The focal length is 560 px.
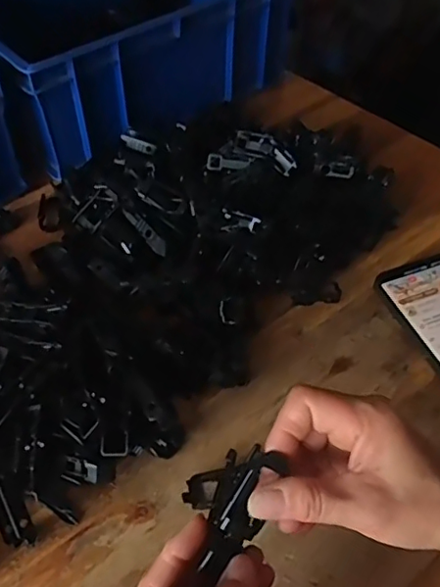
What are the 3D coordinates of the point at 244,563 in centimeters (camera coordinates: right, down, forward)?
(1.2, 13.4, 26.5)

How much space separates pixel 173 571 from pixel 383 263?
358mm

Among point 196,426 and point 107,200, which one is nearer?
point 196,426

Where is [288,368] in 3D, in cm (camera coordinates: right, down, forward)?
(5.5, 6.2, 45.0)

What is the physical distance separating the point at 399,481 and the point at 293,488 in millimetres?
49

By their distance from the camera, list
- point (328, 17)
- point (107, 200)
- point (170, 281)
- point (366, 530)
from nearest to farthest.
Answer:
point (366, 530), point (170, 281), point (107, 200), point (328, 17)

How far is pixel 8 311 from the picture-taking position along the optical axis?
433 mm

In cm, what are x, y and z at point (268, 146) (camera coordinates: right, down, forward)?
(4.2, -12.8, 51.1)

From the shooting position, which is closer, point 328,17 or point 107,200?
point 107,200

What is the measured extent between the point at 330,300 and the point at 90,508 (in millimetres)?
263

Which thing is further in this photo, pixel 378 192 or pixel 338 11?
pixel 338 11

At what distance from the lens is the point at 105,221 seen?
20.13 inches

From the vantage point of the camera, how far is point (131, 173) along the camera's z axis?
1.787 feet

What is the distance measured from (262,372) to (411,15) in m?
1.202

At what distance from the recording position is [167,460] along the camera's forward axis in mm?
392

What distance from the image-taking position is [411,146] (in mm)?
637

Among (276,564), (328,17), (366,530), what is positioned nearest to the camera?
(366,530)

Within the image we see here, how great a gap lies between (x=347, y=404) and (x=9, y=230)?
0.398m

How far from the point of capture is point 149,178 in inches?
20.56

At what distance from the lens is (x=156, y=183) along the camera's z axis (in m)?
0.514

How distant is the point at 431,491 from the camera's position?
0.849 feet

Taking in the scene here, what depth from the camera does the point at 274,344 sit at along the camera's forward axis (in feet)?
1.522

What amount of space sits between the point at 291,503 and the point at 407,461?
58mm
